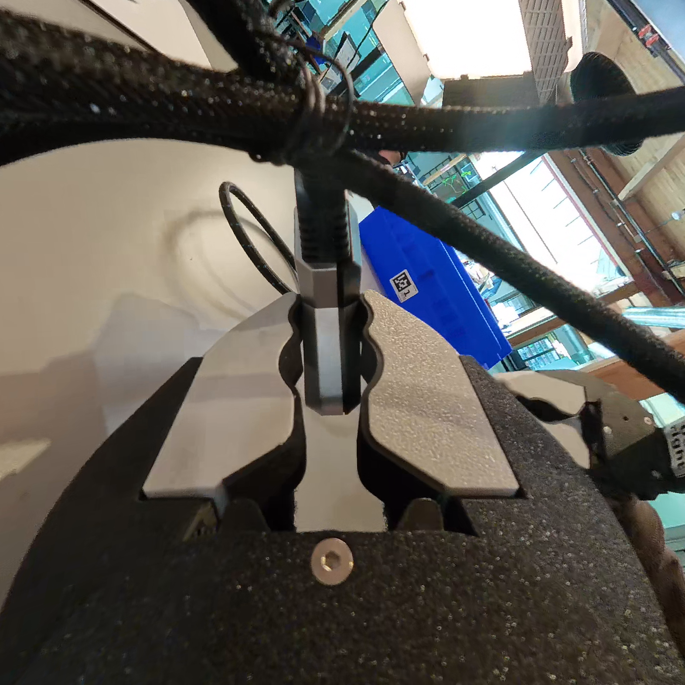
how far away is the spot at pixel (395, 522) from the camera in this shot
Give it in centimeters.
24.7
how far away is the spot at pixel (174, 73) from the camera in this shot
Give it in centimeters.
4.7
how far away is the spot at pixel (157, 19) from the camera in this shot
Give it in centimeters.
30.7
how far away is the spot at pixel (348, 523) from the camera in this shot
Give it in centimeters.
21.8
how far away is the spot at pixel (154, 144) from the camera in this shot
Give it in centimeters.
22.5
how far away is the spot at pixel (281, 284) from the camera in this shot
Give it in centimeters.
23.0
